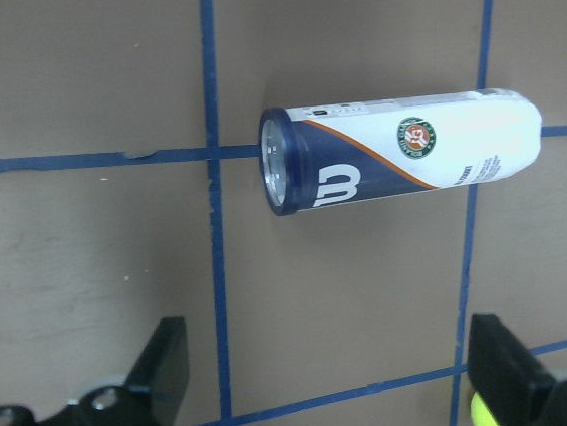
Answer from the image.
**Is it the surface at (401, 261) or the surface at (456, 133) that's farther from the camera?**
The surface at (401, 261).

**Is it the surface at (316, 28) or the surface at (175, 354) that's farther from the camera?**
The surface at (316, 28).

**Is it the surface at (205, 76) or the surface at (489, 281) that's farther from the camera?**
The surface at (489, 281).

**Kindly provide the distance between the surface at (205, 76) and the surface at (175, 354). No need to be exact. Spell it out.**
Twenty-six centimetres.

